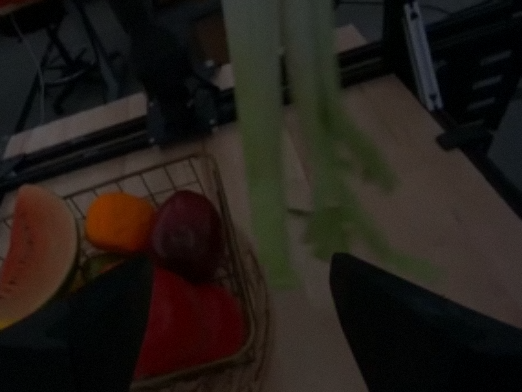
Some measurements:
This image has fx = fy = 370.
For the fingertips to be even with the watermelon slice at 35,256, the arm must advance 21.9 cm.
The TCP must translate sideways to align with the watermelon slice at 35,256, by 18.4 cm left.
